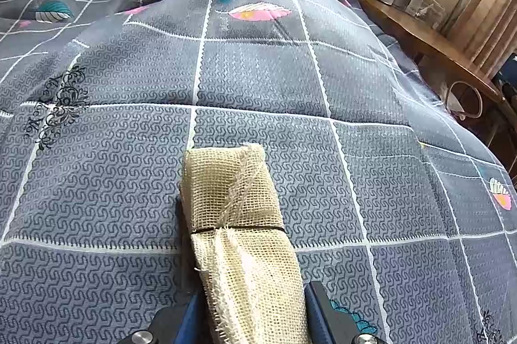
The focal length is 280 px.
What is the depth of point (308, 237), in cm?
15.2
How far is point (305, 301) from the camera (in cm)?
10.9
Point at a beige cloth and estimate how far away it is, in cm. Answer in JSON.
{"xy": [246, 259], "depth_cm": 11.0}
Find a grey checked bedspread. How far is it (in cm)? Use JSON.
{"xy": [50, 102], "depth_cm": 15.2}
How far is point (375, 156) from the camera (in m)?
0.202
